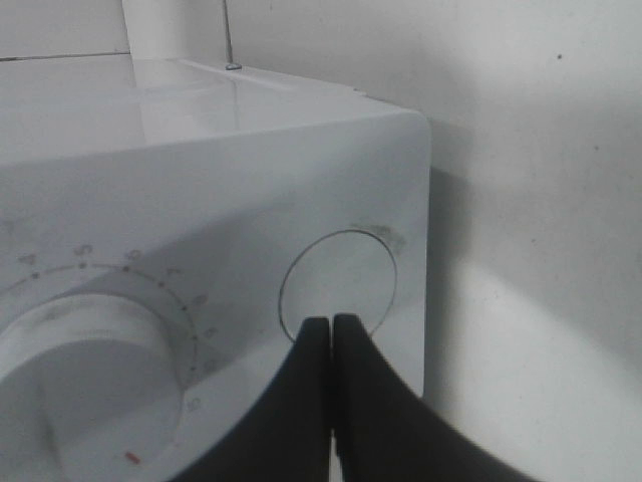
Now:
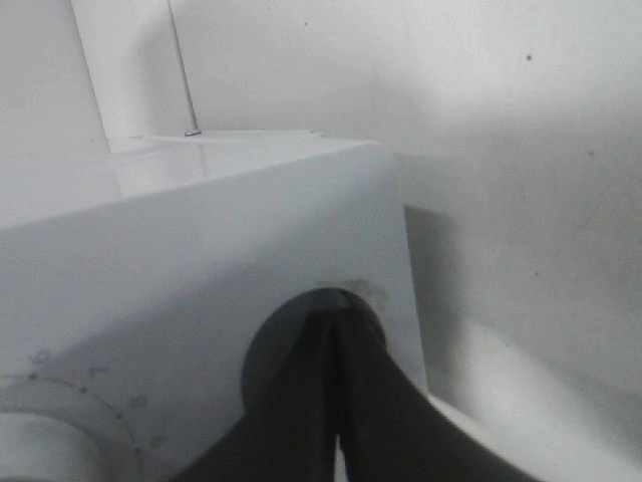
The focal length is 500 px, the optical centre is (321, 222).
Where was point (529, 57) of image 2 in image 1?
[559, 56]
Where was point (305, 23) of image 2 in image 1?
out of view
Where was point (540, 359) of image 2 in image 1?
[523, 310]
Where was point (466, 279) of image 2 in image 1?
[472, 237]
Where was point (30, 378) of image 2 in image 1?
[124, 269]
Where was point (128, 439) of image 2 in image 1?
[189, 327]
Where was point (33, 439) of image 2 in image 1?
[126, 316]
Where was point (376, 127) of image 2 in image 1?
[413, 91]
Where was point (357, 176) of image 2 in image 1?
[395, 138]
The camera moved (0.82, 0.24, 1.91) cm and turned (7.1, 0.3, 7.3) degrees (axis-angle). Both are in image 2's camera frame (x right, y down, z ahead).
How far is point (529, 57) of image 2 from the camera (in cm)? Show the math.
In image 1: (559, 56)
Lens distortion: small
With the camera's turn undone = (559, 56) rotated by (-7.1, -0.3, -7.3) degrees = (529, 95)
Disparity in y = 95 − 57 = 38 px
Pixels from centre = 95 − 222 = -127 px
Depth = (focal length × move down − pixels from centre × move ahead) ÷ disparity = (500 × 0.24 − (-127) × 1.91) ÷ 38 = (120 − (-242.57)) ÷ 38 = 362.57 ÷ 38 = 9.5 cm
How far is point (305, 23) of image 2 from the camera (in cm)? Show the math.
In image 1: out of view, so can't triangulate
Depth ≈ 16.4 cm
